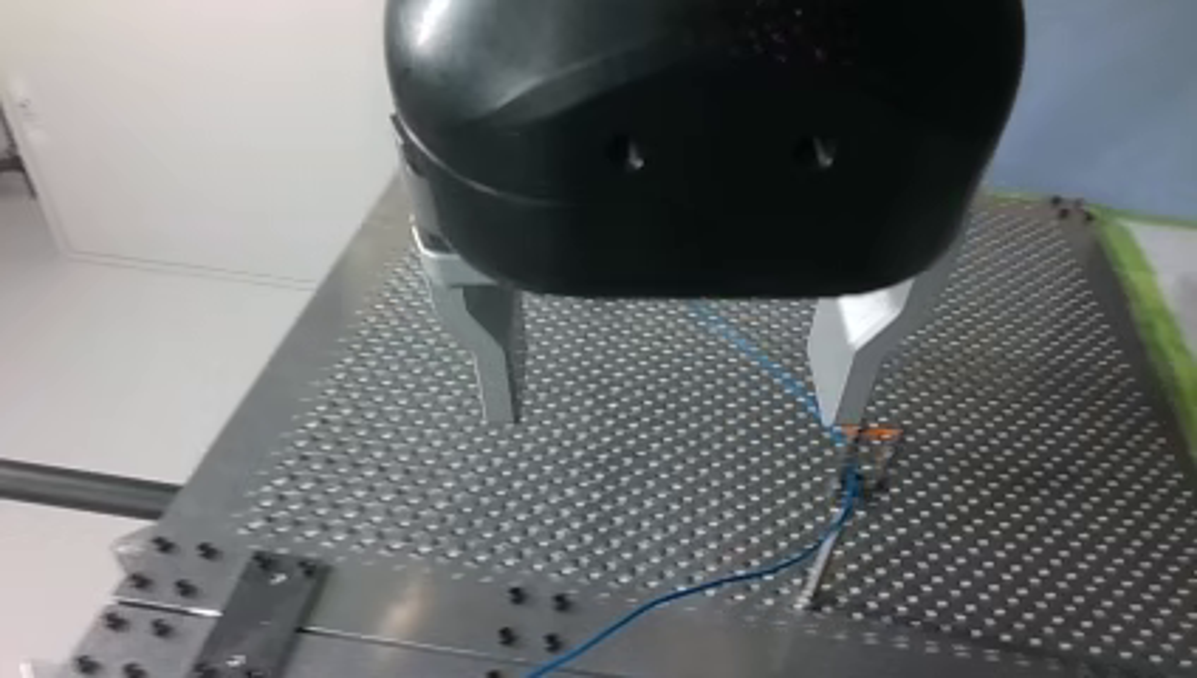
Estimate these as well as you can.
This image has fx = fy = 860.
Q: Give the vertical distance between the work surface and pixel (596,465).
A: 0.0cm
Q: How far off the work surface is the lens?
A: 49.4cm
